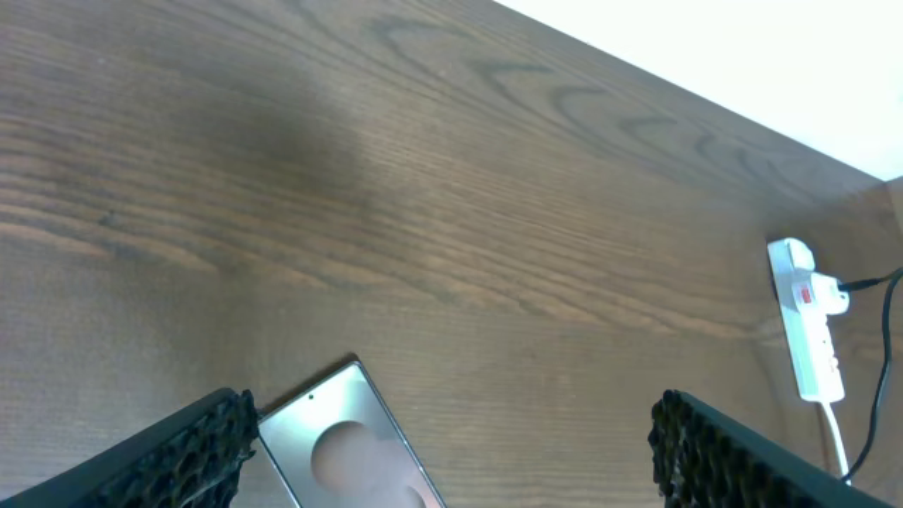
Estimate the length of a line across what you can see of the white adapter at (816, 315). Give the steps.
True size ≈ 20.1 cm
Edges: (799, 240), (836, 399)
Apparent size = √((836 − 799)² + (399 − 240)²) = 163 px
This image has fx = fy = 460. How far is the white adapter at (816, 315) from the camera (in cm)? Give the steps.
Distance from the camera = focal length × true size / apparent size = 460 × 20.1 / 163 = 56.7 cm
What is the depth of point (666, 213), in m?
0.54
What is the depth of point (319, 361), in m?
0.32
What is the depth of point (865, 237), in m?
0.77
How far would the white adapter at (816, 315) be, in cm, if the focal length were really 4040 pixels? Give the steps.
Distance from the camera = focal length × true size / apparent size = 4040 × 20.1 / 163 = 498.2 cm
